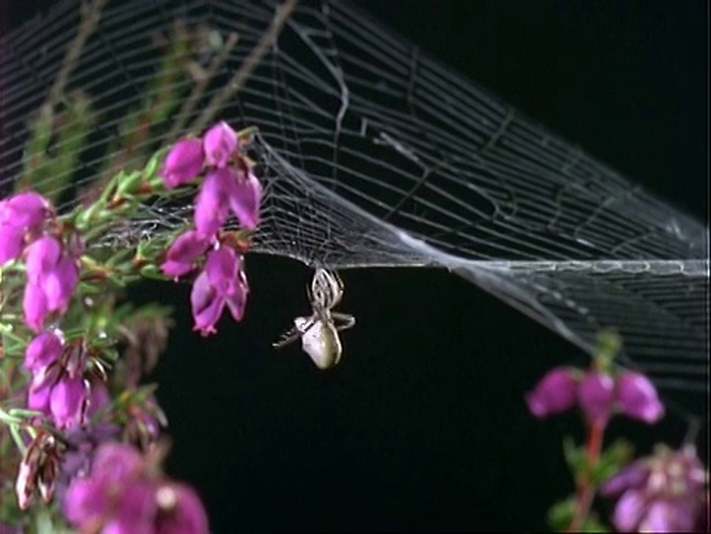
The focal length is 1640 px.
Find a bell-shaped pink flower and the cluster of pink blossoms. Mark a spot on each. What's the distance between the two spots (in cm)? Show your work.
Bell-shaped pink flower: at (48, 281), depth ≈ 12.7 cm
Cluster of pink blossoms: at (209, 221), depth ≈ 12.9 cm
Difference in the image plane ≈ 1.3 cm
Depth difference = 12.9 − 12.7 = 0.2 cm
Distance = √(difference in the image plane² + depth difference²) = √(1.3² + 0.2²) = 1.3 cm
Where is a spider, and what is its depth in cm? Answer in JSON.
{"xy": [320, 322], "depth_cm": 16.2}
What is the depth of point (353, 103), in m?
0.17
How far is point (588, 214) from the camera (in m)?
0.18
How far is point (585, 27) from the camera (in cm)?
18.7
